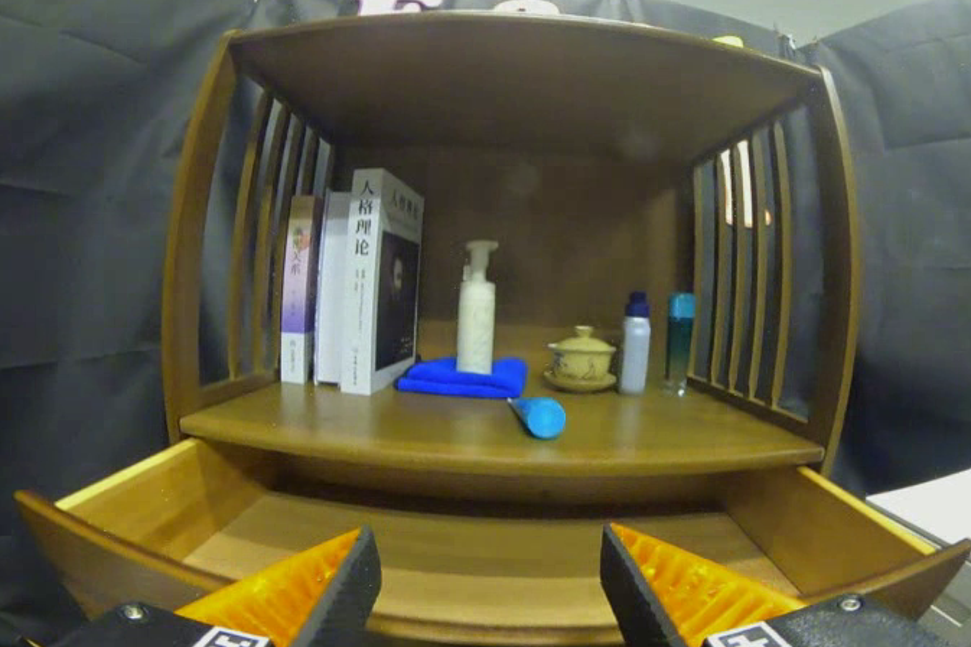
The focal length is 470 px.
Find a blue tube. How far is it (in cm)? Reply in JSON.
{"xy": [540, 412], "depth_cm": 35.2}
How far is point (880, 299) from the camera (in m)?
0.90
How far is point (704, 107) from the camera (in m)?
0.42
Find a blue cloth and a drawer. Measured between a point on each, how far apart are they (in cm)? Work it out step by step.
Blue cloth: pixel (432, 379), depth: about 50.7 cm
Drawer: pixel (489, 617), depth: about 26.4 cm
Difference in the image plane: about 17.3 cm
Depth difference = 50.7 - 26.4 = 24.3 cm
Distance = sqrt(difference in the image plane^2 + depth difference^2) = sqrt(17.3^2 + 24.3^2) = 29.8 cm
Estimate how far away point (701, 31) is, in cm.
123.0
